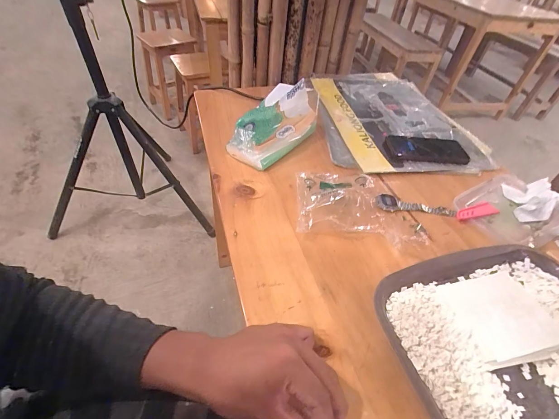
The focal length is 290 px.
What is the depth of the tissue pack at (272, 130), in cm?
56.7
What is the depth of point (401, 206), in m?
0.482
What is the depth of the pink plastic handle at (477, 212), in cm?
48.9
